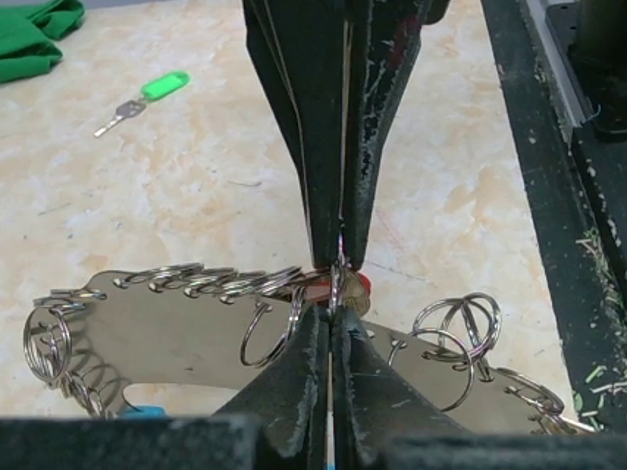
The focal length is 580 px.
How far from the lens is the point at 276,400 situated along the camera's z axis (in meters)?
0.087

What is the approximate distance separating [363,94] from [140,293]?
7.7cm

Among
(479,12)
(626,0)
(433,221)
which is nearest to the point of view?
(433,221)

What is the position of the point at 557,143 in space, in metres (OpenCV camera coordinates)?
(0.178, -0.067, 0.414)

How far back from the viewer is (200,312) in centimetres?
15.1

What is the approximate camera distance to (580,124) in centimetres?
39.5

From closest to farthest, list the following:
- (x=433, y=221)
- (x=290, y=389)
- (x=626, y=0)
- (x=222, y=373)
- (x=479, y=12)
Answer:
(x=290, y=389)
(x=222, y=373)
(x=433, y=221)
(x=626, y=0)
(x=479, y=12)

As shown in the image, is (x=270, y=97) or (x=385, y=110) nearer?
(x=385, y=110)

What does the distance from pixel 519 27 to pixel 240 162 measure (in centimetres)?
31.1

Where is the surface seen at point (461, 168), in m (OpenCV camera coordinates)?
(0.100, -0.045, 0.385)

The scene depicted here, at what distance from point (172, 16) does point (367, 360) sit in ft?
2.059

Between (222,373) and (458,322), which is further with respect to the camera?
(458,322)

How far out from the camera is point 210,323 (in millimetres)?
153

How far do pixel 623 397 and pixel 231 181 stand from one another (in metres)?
0.279

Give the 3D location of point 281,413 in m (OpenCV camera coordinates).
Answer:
(-0.005, 0.025, 0.081)

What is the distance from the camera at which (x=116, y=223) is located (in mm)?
399

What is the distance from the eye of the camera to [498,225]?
1.121 feet

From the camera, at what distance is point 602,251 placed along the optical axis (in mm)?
335

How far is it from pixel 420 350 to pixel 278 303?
0.139ft

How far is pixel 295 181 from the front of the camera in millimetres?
402

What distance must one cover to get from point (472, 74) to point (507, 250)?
7.83 inches

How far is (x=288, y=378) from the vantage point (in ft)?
0.318

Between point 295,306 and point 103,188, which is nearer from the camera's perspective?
point 295,306
